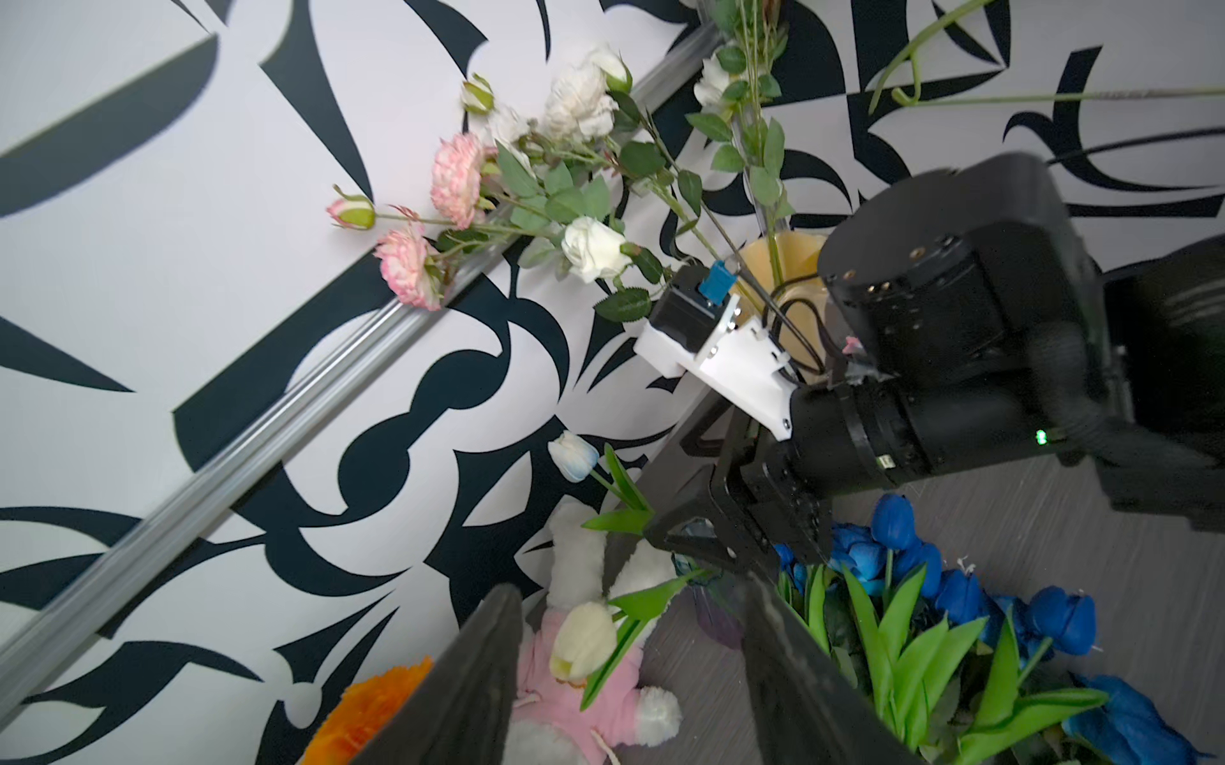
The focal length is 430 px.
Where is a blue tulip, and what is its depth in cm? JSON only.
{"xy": [1061, 614], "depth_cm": 31.7}
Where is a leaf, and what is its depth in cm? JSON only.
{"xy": [708, 123], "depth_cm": 50.0}
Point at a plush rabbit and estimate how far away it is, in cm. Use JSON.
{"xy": [555, 734], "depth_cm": 41.0}
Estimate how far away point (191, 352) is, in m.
0.349
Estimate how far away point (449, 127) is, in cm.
42.4
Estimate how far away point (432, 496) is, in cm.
51.1
